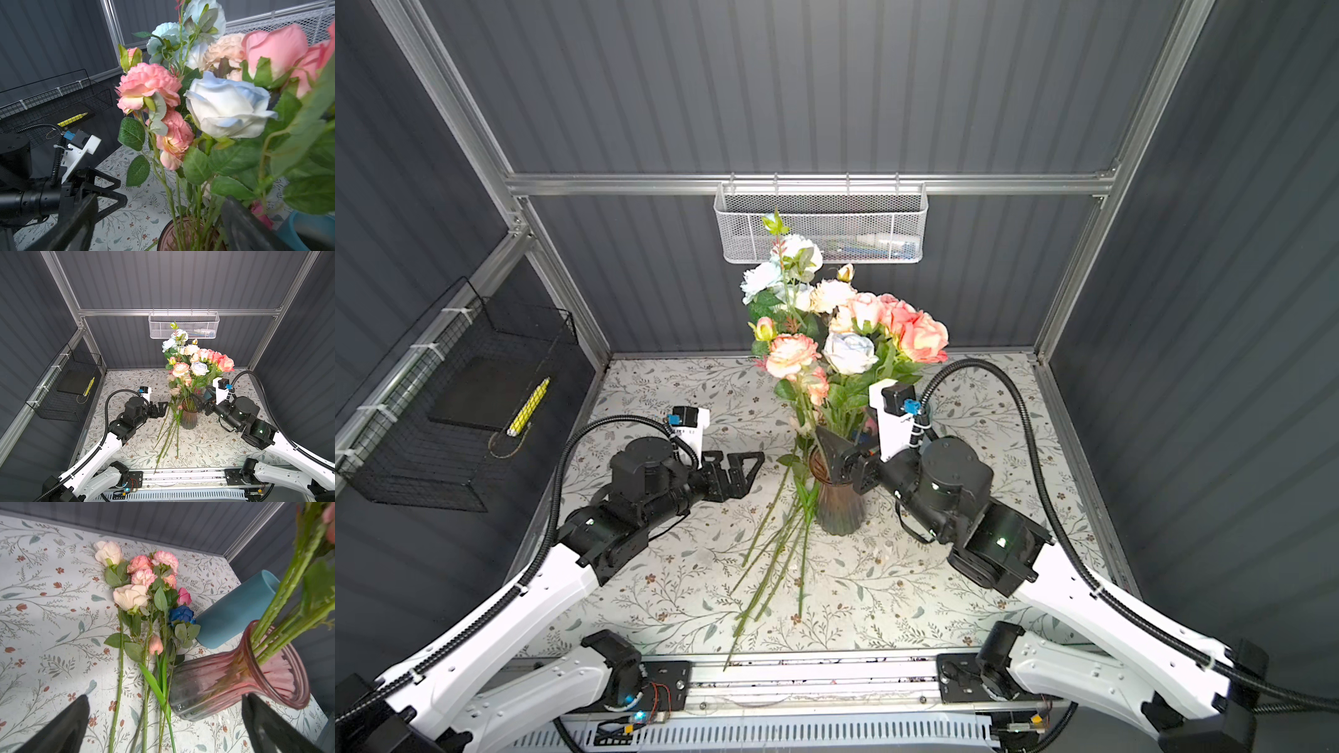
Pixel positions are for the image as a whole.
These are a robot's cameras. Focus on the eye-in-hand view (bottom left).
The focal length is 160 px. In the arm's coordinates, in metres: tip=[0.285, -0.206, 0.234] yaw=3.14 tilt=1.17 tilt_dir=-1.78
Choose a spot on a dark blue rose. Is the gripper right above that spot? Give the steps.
Dark blue rose: pixel (181, 614)
Going straight down, the gripper lands at: (105, 726)
Offset right in the image ≈ 0.115 m
Offset up in the image ≈ 0.203 m
Image right, in the arm's axes = (cos(yaw), sin(yaw)) = (cos(3.14), sin(3.14)) = (-1.000, 0.002)
Image up, in the arm's axes = (-sin(yaw), cos(yaw)) = (-0.002, -1.000)
Move = offset right × image right + offset up × image up = 0.115 × (-1.000, 0.002) + 0.203 × (-0.002, -1.000) = (-0.115, -0.203) m
Target = tip + move = (0.285, -0.206) + (-0.115, -0.203) = (0.170, -0.409) m
Distance to move = √((-0.115)² + (-0.203)²) = 0.233 m
Lined up (within 0.02 m)? 0.233 ≥ 0.02, so no
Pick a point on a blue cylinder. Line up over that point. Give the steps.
Blue cylinder: pixel (233, 613)
Going straight down, the gripper lands at: (105, 726)
Offset right in the image ≈ 0.200 m
Offset up in the image ≈ 0.185 m
Image right, in the arm's axes = (cos(yaw), sin(yaw)) = (cos(3.14), sin(3.14)) = (-1.000, 0.002)
Image up, in the arm's axes = (-sin(yaw), cos(yaw)) = (-0.002, -1.000)
Move = offset right × image right + offset up × image up = 0.200 × (-1.000, 0.002) + 0.185 × (-0.002, -1.000) = (-0.200, -0.185) m
Target = tip + move = (0.285, -0.206) + (-0.200, -0.185) = (0.085, -0.391) m
Distance to move = √((-0.200)² + (-0.185)²) = 0.272 m
Already lined up (within 0.02 m)? 0.272 ≥ 0.02, so no
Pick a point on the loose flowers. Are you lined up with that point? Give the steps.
Loose flowers: pixel (143, 588)
Going straight down, the gripper lands at: (105, 726)
Offset right in the image ≈ 0.019 m
Offset up in the image ≈ 0.238 m
Image right, in the arm's axes = (cos(yaw), sin(yaw)) = (cos(3.14), sin(3.14)) = (-1.000, 0.002)
Image up, in the arm's axes = (-sin(yaw), cos(yaw)) = (-0.002, -1.000)
Move = offset right × image right + offset up × image up = 0.019 × (-1.000, 0.002) + 0.238 × (-0.002, -1.000) = (-0.019, -0.238) m
Target = tip + move = (0.285, -0.206) + (-0.019, -0.238) = (0.266, -0.444) m
Distance to move = √((-0.019)² + (-0.238)²) = 0.239 m
Lined up (within 0.02 m)? 0.239 ≥ 0.02, so no
